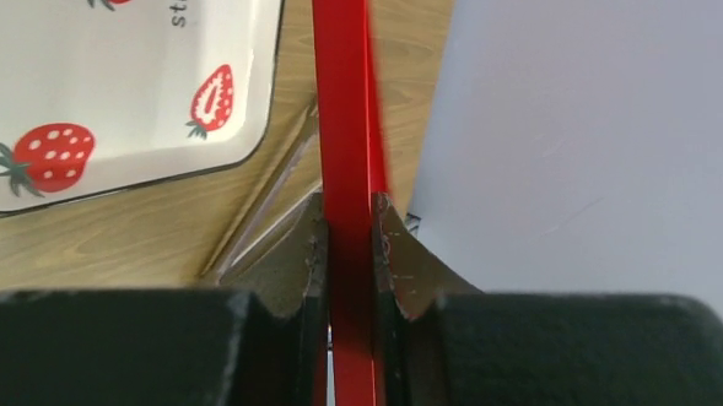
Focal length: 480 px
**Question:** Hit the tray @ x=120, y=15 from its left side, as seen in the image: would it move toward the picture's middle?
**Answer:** Yes

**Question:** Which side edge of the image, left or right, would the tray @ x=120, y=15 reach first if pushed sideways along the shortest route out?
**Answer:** Left

